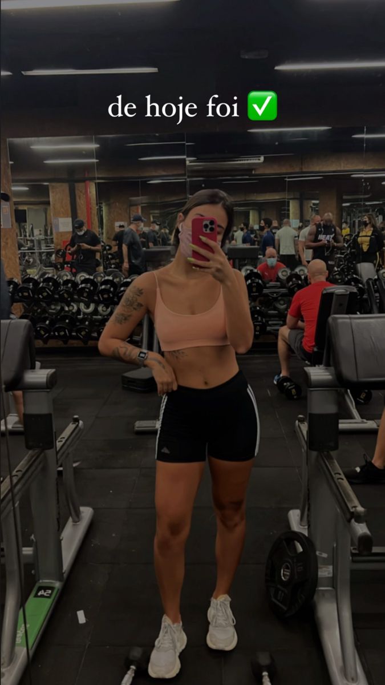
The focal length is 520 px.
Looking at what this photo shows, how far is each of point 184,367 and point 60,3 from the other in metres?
3.75

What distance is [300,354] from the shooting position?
3631mm

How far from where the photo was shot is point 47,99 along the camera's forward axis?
229 inches

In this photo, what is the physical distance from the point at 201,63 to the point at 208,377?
4.86m

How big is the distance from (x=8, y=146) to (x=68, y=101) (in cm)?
87

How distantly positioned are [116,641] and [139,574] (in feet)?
1.12

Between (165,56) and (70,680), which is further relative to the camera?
(165,56)

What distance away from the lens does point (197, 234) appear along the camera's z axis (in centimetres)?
123

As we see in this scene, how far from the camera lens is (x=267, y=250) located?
5859 mm

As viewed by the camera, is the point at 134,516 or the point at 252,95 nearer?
the point at 134,516

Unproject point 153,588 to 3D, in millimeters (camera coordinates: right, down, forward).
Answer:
(-144, 900, 1904)

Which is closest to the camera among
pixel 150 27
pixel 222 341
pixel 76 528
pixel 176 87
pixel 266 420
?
pixel 222 341

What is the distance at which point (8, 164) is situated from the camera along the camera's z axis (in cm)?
581

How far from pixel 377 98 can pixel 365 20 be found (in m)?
1.68

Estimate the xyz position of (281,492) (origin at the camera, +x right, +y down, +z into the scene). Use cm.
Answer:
(44, 75, 259)

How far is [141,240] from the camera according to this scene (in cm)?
618

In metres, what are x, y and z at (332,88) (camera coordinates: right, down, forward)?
(1.58, -2.86, 5.86)

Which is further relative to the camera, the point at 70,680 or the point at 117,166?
the point at 117,166

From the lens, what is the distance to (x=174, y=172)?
6.07 m

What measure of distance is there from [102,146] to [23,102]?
963 millimetres

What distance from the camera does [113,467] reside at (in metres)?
2.92

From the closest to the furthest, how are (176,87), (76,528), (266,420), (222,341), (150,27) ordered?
(222,341) → (76,528) → (266,420) → (150,27) → (176,87)

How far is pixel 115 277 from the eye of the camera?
569cm
